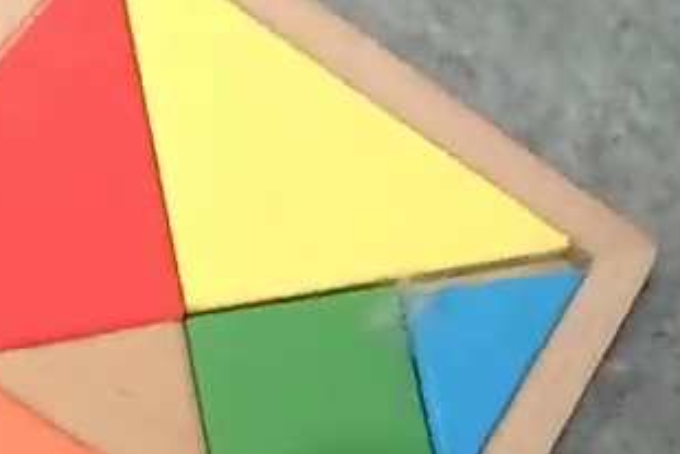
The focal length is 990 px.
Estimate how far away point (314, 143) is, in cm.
17.7
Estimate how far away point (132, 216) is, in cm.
16.9
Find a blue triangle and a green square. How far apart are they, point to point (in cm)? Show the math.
Blue triangle: pixel (477, 332), depth ≈ 17.7 cm
Green square: pixel (306, 382), depth ≈ 17.0 cm
Offset in the image plane ≈ 3.2 cm
Depth offset = 17.7 - 17.0 = 0.7 cm
Distance = √(offset in the image plane² + depth offset²) = √(3.2² + 0.7²) = 3.3 cm
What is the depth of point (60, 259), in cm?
16.5
